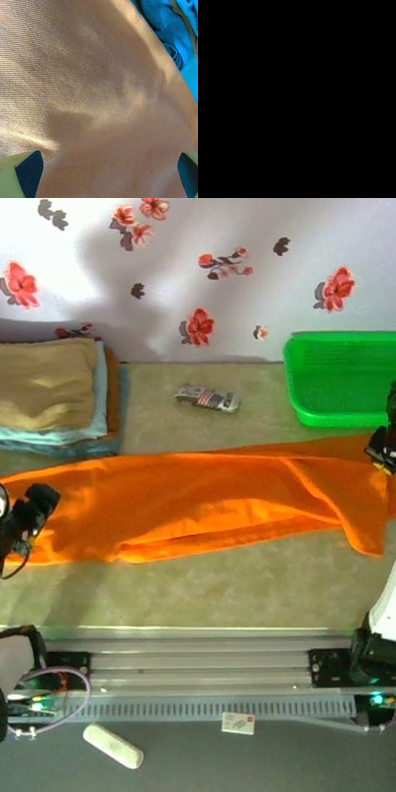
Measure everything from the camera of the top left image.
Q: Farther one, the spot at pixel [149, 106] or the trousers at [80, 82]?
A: spot at pixel [149, 106]
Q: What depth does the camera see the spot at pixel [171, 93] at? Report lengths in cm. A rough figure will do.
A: 25
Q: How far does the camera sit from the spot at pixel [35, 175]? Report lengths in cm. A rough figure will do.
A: 9
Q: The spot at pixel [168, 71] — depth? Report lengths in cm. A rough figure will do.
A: 23
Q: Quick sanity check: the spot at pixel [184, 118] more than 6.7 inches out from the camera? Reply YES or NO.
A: YES.
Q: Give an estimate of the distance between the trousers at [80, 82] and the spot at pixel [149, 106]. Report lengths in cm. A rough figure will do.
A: 12
